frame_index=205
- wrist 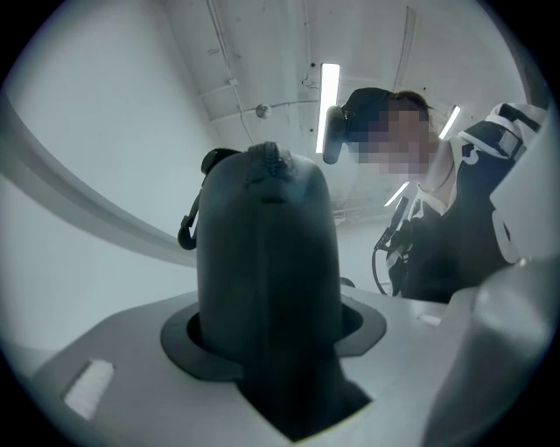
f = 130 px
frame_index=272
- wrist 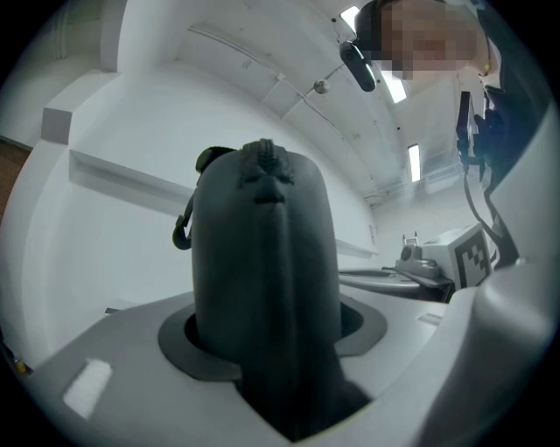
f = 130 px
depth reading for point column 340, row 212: 2.05 metres
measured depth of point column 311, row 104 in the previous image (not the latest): 1.39 metres
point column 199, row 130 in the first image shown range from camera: 1.17 metres
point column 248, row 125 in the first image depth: 1.61 metres
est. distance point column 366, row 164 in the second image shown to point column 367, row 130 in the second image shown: 0.85 metres
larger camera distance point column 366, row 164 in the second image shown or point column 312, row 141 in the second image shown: Point column 366, row 164 in the second image shown
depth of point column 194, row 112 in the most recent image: 0.81 metres
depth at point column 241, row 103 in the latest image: 1.21 metres
